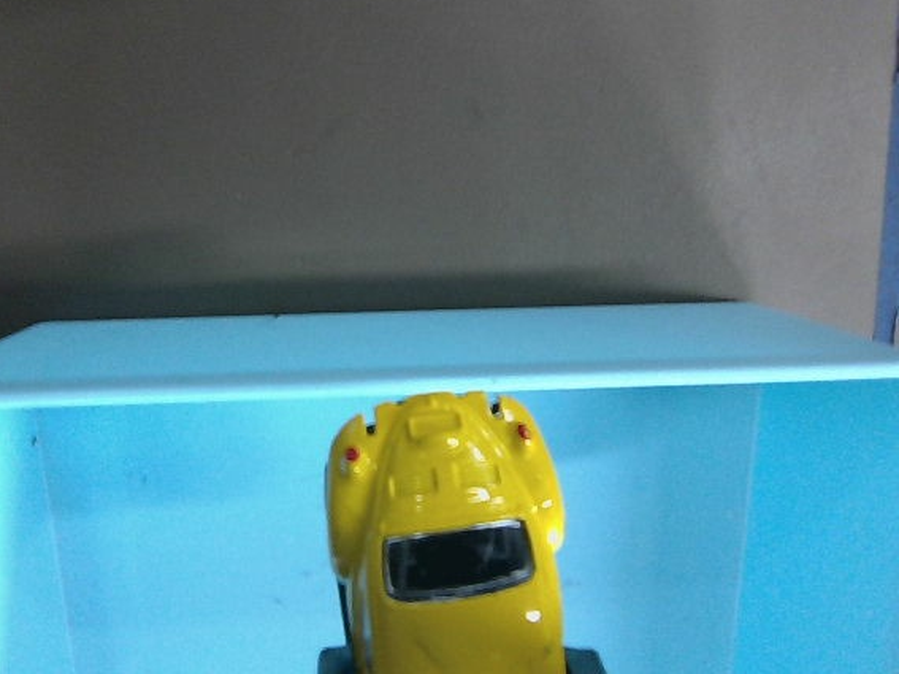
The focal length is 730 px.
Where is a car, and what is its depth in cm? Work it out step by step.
Location: (443, 490)
Opposite edges: (329, 534), (564, 532)
Apparent size = sqrt((564 - 329)**2 + (534 - 532)**2) = 235 px
Real size ~ 4.3 cm
Depth = focal length * real size / apparent size = 730 * 4.3 / 235 = 13.4 cm
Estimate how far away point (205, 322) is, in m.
0.276
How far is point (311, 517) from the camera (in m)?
0.310
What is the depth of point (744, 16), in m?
0.276
